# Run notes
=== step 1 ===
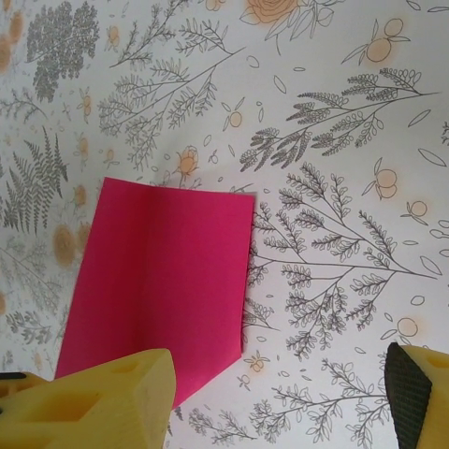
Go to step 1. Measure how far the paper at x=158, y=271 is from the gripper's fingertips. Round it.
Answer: 0.17 metres
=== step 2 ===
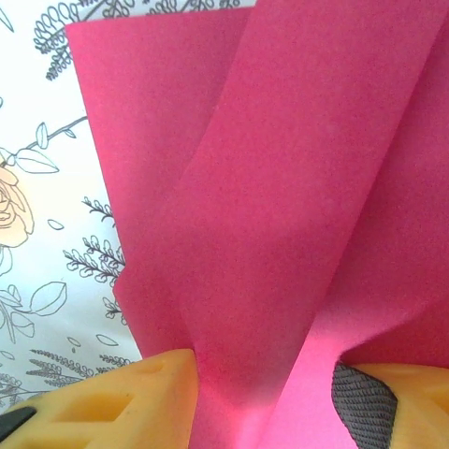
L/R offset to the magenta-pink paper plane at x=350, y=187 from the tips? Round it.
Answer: right 0.01 metres
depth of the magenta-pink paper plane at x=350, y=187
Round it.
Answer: 0.06 metres
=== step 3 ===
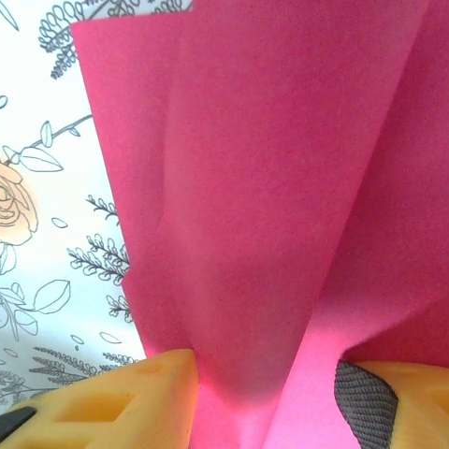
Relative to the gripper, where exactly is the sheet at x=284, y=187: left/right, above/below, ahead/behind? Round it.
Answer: right 0.00 metres, then up 0.05 metres, then back 0.01 metres
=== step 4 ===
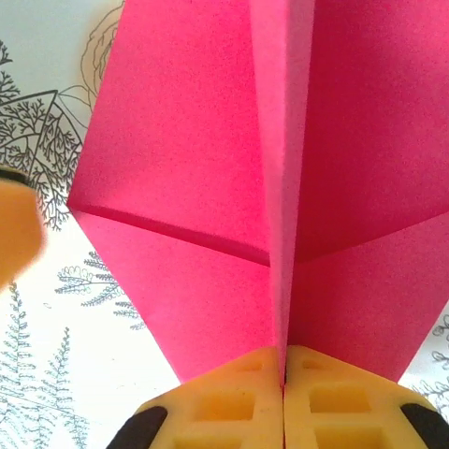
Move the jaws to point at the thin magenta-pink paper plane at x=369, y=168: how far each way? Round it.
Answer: right 0.02 metres, then up 0.05 metres
